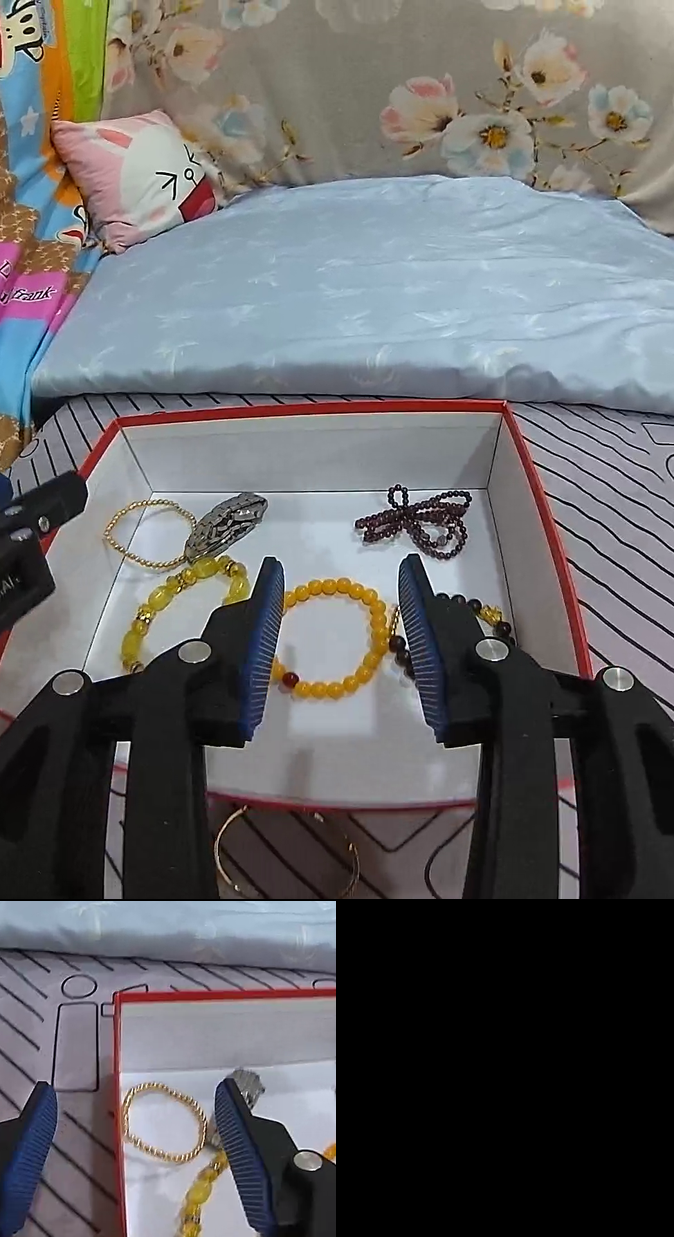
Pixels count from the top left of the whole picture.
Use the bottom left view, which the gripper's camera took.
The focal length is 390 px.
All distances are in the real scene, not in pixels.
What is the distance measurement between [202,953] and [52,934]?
4.68 inches

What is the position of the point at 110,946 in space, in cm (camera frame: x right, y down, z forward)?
(-4.4, -9.4, 28.3)

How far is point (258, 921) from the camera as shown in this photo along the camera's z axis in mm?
301

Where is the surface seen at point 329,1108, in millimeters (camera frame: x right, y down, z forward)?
(104, 29, 235)

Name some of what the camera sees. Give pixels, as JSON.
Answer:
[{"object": "gold chain bracelet", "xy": [165, 1122]}]

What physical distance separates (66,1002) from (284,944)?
0.179 m

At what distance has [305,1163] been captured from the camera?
3.20 inches

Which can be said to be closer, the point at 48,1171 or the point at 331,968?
the point at 48,1171

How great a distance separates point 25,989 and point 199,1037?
139 mm

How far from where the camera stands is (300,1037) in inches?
9.21

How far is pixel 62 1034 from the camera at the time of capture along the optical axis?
24.9 centimetres

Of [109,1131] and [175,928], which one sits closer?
[109,1131]

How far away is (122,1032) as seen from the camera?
0.688 ft

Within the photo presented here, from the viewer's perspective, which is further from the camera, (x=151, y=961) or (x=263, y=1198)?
(x=151, y=961)

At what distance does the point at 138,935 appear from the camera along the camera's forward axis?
0.280 m

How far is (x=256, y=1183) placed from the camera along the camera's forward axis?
0.085 metres

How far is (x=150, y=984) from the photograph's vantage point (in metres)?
0.289
